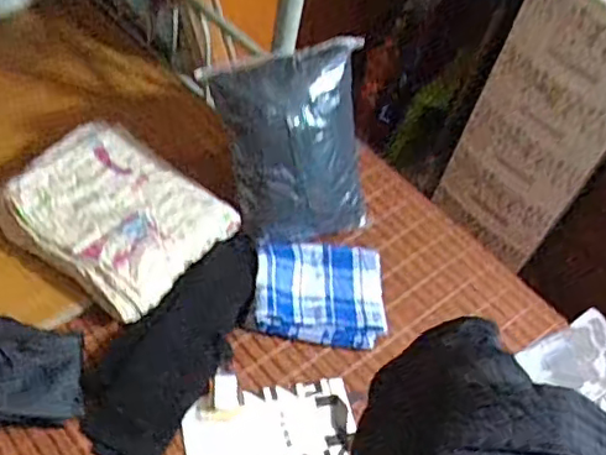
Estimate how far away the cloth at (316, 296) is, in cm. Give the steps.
Endpoints: (244, 323), (387, 323)
Actual size ≈ 29.7 cm
Size in the image = 387 - 244 = 143 px
Focal length ≈ 690 px
Distance from the camera = focal length * actual size / size in the image = 690 * 29.7 / 143 = 143.3 cm
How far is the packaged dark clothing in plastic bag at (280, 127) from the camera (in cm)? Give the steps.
Endpoints: (280, 53), (280, 242)
Actual size ≈ 39.3 cm
Size in the image = 242 - 53 = 189 px
Distance from the camera = focal length * actual size / size in the image = 690 * 39.3 / 189 = 143.5 cm
